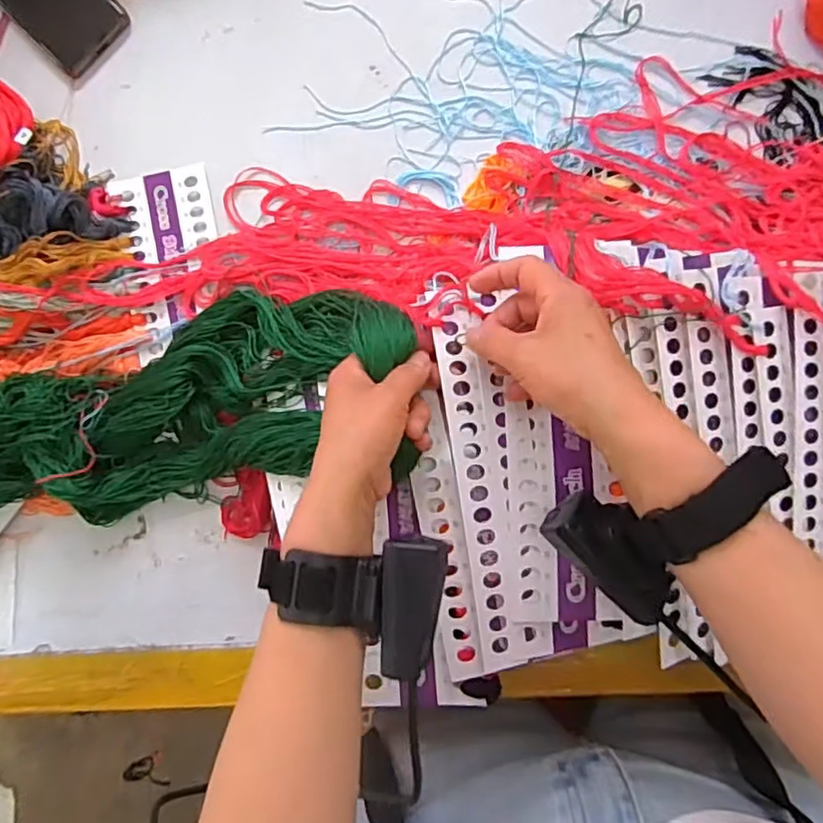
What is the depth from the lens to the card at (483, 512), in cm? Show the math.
Edge pixels: (461, 310), (506, 669)
Real size parallel to the image plane ≈ 23.2 cm
Apparent size = √((506 − 461)² + (669 − 310)²) = 362 px
Focal length ≈ 620 px
Depth = focal length × real size ÷ apparent size = 620 × 23.2 ÷ 362 = 39.7 cm
